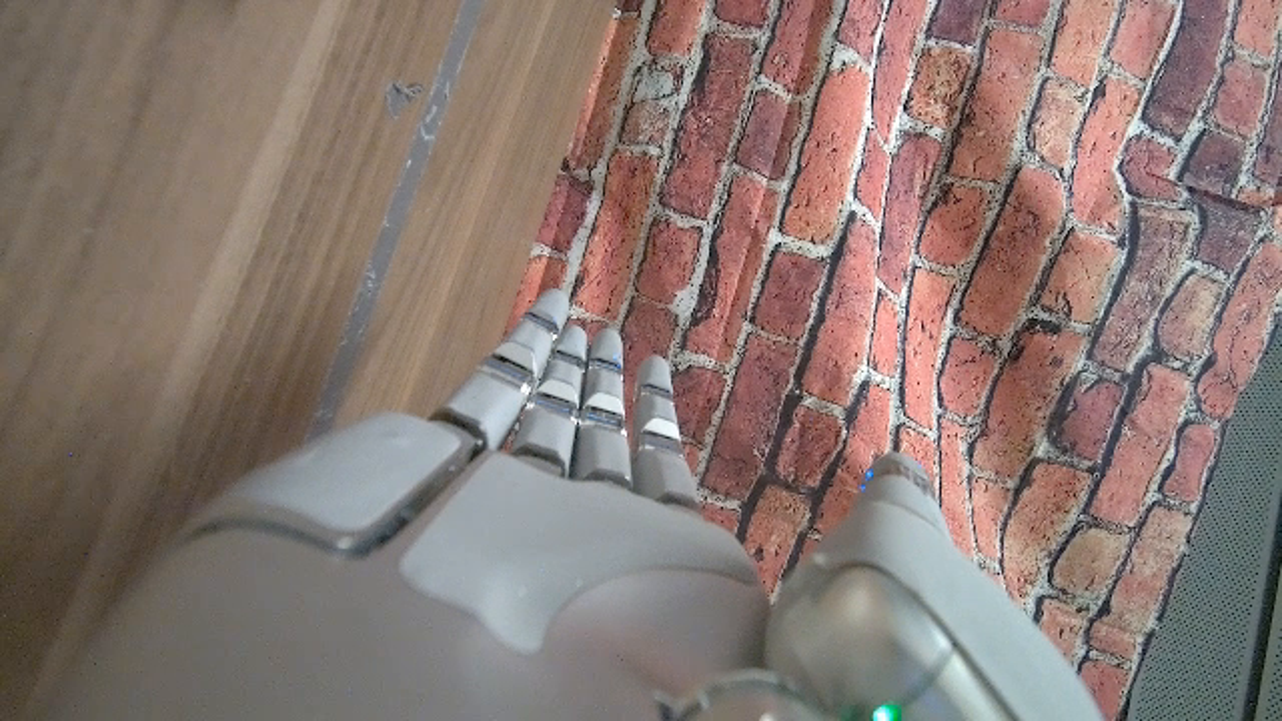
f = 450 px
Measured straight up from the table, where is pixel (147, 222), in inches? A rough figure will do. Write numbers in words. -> Zero inches
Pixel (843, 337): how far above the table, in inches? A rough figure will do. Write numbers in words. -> Fourteen inches
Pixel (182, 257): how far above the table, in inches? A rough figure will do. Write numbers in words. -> Zero inches
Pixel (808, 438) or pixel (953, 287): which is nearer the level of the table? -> Pixel (808, 438)
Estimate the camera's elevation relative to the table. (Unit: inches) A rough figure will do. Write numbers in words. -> Five inches
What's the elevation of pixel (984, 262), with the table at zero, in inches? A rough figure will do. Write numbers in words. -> Twenty inches
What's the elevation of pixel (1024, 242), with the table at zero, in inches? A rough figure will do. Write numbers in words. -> Twenty-one inches
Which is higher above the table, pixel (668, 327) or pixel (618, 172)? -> Pixel (668, 327)
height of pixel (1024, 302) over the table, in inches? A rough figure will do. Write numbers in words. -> Twenty-two inches
